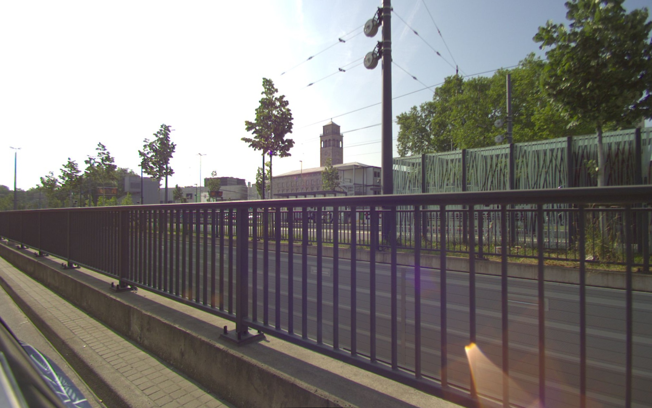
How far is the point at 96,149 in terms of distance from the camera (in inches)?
1037

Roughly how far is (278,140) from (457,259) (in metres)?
7.75

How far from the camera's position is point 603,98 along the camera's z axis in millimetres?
6561

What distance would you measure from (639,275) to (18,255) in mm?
12267

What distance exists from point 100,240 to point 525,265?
6.96m

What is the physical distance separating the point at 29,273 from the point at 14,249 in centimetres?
264

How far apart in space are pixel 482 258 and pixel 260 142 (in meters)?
9.05

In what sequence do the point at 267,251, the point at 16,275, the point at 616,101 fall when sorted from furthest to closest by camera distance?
the point at 267,251
the point at 16,275
the point at 616,101

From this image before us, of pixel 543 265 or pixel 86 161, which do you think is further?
pixel 86 161

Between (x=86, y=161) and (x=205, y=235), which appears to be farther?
(x=86, y=161)

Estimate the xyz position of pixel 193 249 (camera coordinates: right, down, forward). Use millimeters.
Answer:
(-5194, 1839, 13839)

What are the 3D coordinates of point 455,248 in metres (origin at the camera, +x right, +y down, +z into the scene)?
(2.88, 0.95, 7.26)

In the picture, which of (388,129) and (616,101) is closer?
(616,101)

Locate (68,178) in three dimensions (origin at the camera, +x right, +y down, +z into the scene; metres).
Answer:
(-24.38, -2.26, 32.68)

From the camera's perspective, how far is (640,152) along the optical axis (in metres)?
7.08

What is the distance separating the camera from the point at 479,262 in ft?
22.1

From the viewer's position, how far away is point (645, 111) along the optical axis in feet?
20.6

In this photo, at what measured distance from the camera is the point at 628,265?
565 centimetres

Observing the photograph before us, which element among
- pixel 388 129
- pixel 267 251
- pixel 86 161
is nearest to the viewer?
pixel 388 129

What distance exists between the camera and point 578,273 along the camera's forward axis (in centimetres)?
566

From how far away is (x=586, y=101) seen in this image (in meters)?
6.55

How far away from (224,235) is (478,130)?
33469 millimetres

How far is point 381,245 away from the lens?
8.44 metres
